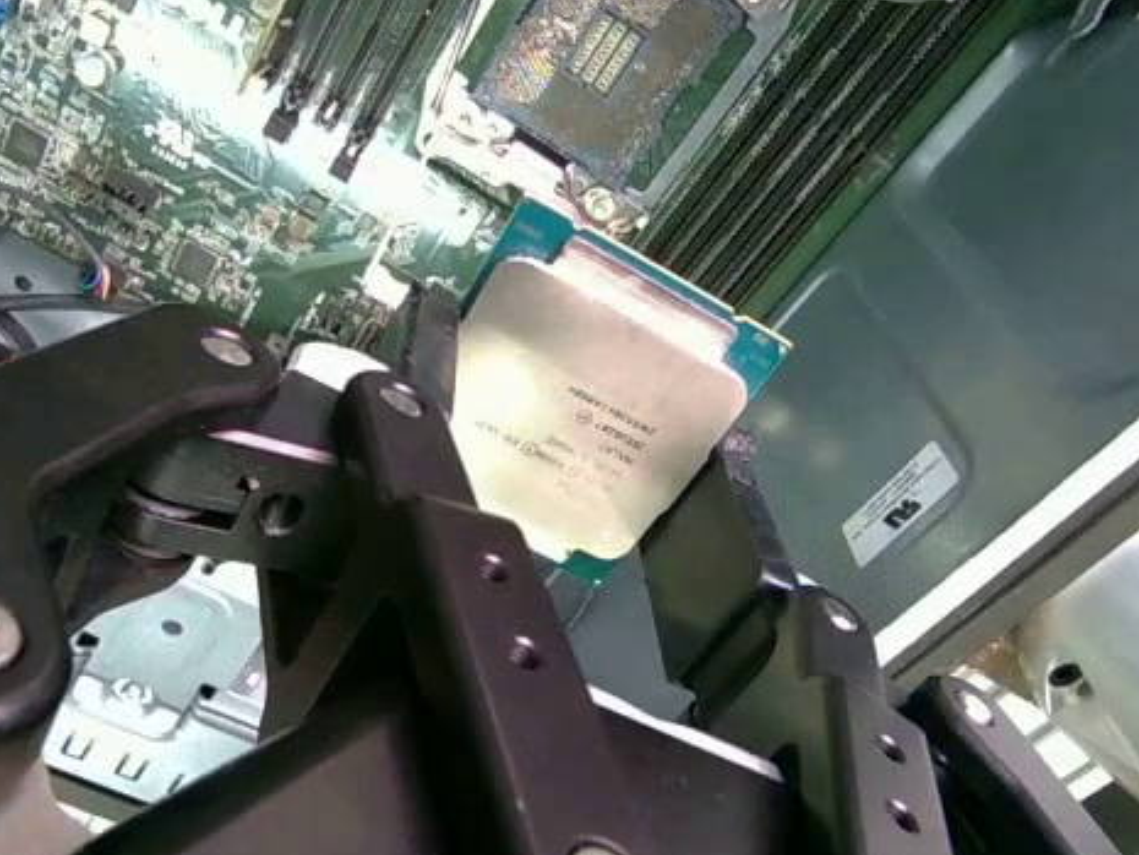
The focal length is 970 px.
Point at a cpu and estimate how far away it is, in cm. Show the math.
Location: (606, 395)
Opposite edges: (459, 325), (699, 468)
Apparent span = √((699 - 459)² + (468 - 325)²) = 279 px
Actual span ≈ 4.3 cm
Distance from the camera = focal length × actual span / apparent span = 970 × 4.3 / 279 = 14.9 cm
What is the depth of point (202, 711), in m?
0.31
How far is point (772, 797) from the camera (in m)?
0.09
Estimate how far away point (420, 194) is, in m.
0.29
